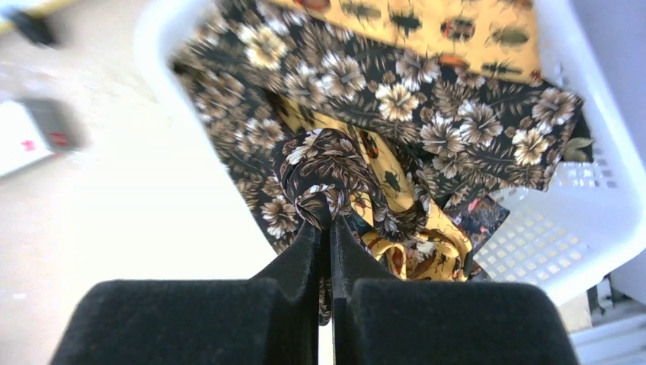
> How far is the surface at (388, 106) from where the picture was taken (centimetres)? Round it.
Approximately 22 cm
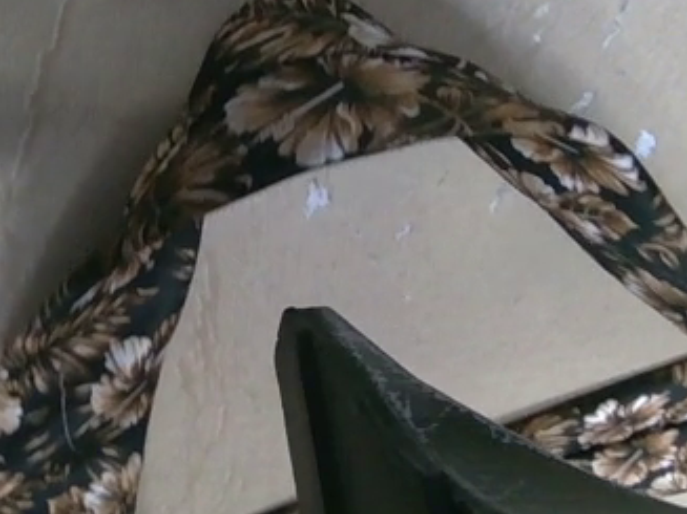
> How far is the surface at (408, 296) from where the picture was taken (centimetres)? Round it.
Approximately 20 cm
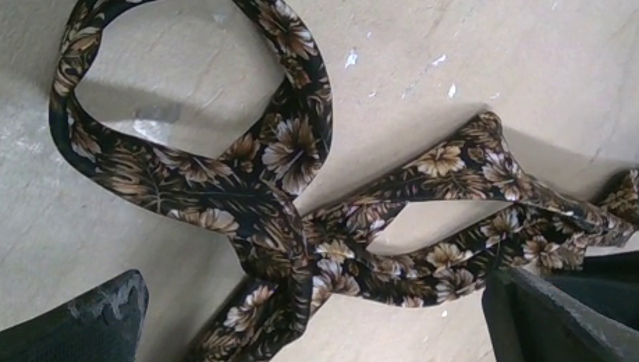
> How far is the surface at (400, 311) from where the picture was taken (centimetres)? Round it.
Approximately 36 cm
